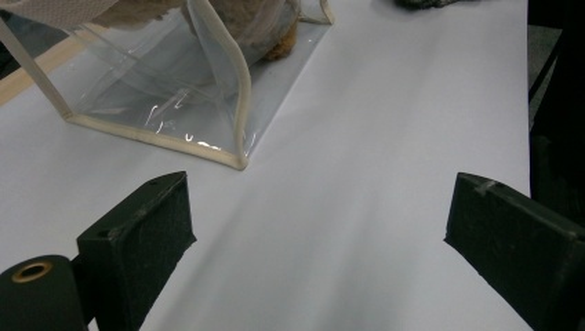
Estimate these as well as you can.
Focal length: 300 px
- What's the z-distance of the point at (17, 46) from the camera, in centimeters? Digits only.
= 24.6
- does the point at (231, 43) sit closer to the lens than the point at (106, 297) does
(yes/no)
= No
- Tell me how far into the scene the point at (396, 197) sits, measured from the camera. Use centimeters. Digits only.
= 23.0
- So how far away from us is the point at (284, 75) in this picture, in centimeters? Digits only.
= 32.6
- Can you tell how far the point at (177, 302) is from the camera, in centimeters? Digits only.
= 19.4
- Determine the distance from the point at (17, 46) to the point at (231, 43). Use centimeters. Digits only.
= 19.7
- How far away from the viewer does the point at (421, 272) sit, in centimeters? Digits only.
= 19.5
